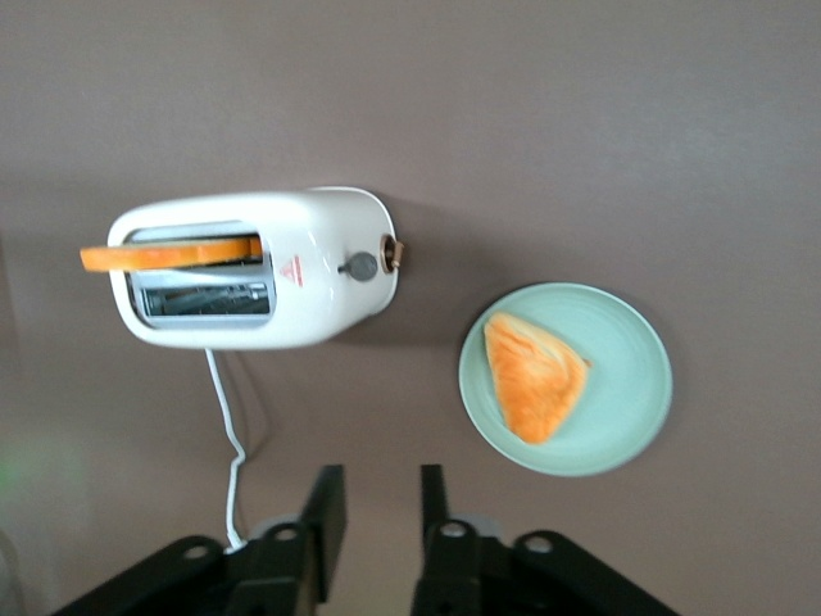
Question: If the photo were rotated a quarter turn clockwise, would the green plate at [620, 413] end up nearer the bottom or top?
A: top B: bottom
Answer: B: bottom

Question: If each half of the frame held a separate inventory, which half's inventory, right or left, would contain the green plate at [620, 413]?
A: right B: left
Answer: A: right

